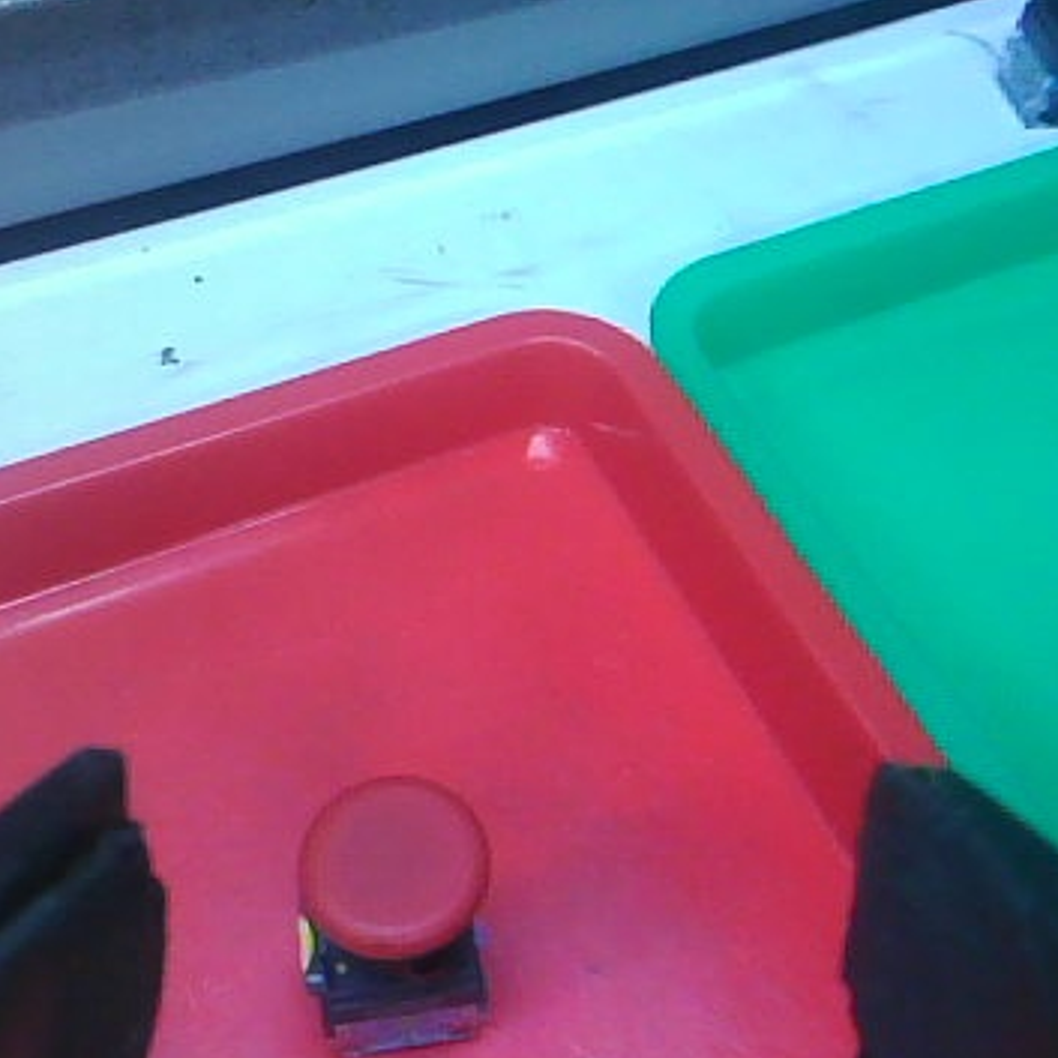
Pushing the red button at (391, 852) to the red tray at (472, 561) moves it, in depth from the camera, farther
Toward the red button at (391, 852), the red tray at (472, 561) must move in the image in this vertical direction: down.
